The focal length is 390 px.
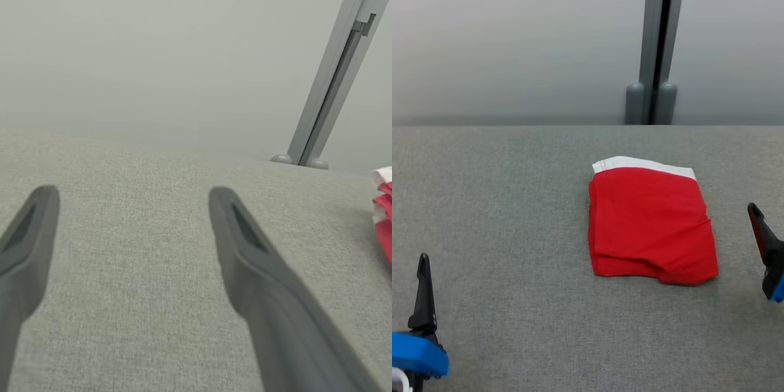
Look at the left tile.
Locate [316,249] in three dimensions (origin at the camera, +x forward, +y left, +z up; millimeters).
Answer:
(317, -91, -40)

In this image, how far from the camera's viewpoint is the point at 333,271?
0.976ft

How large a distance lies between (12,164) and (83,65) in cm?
37.7

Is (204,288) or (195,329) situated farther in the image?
(204,288)

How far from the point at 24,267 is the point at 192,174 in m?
0.321

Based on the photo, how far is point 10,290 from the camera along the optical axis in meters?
0.071

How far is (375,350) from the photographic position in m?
0.246

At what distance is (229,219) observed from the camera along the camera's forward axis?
9.3cm

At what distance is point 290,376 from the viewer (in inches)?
2.55

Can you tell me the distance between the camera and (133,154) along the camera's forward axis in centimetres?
40.9

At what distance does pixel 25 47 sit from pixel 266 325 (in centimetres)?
70.3

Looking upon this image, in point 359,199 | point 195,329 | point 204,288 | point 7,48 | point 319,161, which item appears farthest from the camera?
point 319,161

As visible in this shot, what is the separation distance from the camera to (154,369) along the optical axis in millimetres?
205

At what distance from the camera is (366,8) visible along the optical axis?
2.089ft

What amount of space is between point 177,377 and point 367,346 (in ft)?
0.383

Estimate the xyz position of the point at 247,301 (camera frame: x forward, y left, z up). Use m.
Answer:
(0.082, -0.010, -0.021)

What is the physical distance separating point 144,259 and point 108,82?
1.624ft

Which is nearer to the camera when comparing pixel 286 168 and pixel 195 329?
pixel 195 329

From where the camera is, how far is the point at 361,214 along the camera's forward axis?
0.379m

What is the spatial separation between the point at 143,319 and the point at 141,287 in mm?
24

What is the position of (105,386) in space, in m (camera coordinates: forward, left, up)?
(0.192, 0.044, -0.092)

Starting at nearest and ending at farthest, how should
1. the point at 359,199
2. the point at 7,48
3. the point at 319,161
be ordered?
1. the point at 359,199
2. the point at 7,48
3. the point at 319,161

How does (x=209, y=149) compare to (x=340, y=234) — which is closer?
(x=340, y=234)
